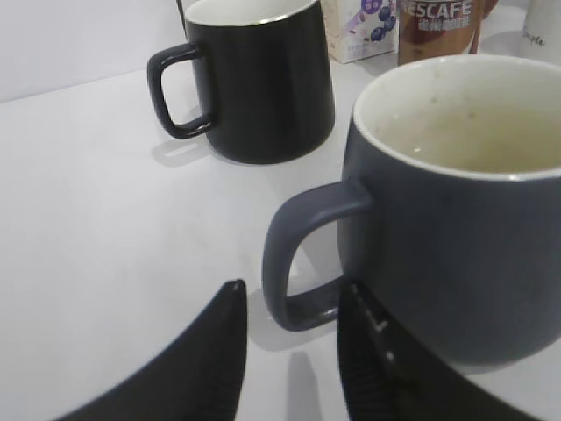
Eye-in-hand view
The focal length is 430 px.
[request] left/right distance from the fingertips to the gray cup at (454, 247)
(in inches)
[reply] Compared with the fingertips, the gray cup at (454, 247) sits off to the side by 2 in right.
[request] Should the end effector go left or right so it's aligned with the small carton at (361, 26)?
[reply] The small carton at (361, 26) is positioned to the gripper's right.
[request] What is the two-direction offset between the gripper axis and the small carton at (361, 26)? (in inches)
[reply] To line the gripper up with the small carton at (361, 26) in its own frame, it should move 3 in right and 3 in up.
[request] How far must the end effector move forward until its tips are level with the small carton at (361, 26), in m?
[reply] The fingertips would come level with the small carton at (361, 26) after a forward move of 0.30 m.
